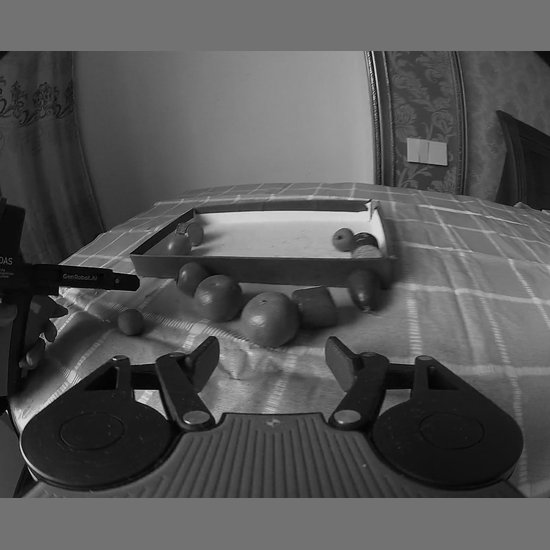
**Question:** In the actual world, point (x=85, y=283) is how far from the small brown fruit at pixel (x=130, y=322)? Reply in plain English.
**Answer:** That's roughly 5.8 cm.

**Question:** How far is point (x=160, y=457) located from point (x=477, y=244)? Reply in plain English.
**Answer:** roughly 43.9 cm

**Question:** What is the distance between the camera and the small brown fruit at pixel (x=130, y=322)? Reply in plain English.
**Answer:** I'd say 21.3 cm.

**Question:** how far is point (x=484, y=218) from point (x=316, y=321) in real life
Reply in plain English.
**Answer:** Roughly 48.7 cm.

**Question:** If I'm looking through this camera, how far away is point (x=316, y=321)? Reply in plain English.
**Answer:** It's 19.5 cm away.

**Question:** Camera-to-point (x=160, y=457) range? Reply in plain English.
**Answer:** I'd estimate 4.1 cm.

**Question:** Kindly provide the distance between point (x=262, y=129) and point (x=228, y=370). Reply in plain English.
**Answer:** ~89.9 cm

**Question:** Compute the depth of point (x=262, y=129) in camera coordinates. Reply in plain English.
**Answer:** Roughly 83.0 cm from the viewpoint.

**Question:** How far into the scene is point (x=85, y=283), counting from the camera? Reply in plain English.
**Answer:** Approximately 19.0 cm.

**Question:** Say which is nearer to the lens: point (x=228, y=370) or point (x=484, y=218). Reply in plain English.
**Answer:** point (x=228, y=370)

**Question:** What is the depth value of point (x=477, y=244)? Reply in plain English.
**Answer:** The camera is 30.2 cm from point (x=477, y=244).

